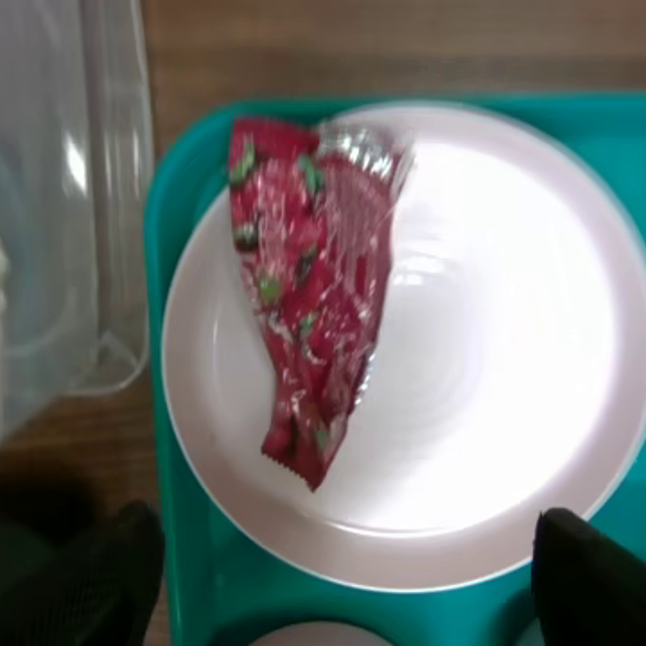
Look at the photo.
Q: The gripper needs to line up with the plate near [501, 419]; what side-to-side move does that take? (in centimetres)
A: right 6 cm
Q: The gripper needs to line up with the crinkled red wrapper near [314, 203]; what side-to-side move does that take? (in centimetres)
A: left 1 cm
Q: Camera frame question: should the TCP go up or down to point at the crinkled red wrapper?
A: up
Q: fingertips to the crinkled red wrapper, forward component along the tool axis only? (in centimetres)
A: 12 cm
Q: The plate near [501, 419]: how far in front of the fingers, along the direction the hand points? (in centimetres)
A: 13 cm
